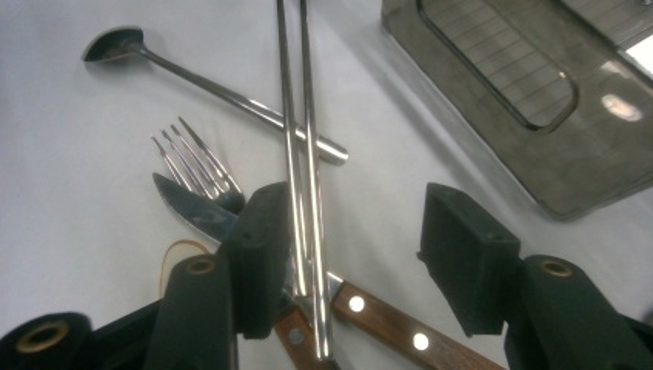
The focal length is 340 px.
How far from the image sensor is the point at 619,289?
0.138 m

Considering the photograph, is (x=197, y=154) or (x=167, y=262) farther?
(x=197, y=154)

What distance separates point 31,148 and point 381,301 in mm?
206

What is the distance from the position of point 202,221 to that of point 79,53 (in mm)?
151

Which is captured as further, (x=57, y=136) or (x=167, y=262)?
(x=57, y=136)

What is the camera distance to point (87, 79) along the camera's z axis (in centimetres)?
20.2

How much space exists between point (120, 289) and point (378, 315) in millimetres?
117

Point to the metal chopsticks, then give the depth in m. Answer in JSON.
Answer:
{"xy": [311, 156], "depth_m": 0.168}

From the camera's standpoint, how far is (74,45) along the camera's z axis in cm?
21.4

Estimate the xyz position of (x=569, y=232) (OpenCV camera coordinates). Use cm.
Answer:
(10.8, 2.1, 14.8)

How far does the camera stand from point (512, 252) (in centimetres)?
6.8

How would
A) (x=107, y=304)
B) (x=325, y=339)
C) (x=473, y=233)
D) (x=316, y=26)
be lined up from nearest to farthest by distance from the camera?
(x=473, y=233), (x=325, y=339), (x=107, y=304), (x=316, y=26)

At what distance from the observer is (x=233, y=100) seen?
18.4 cm

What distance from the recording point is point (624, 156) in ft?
0.335

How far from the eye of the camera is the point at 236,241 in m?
0.074

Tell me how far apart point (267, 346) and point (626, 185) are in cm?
14.4

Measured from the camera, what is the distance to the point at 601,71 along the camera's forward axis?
95mm

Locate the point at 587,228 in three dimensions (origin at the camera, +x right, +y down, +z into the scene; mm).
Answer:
(116, 20, 148)
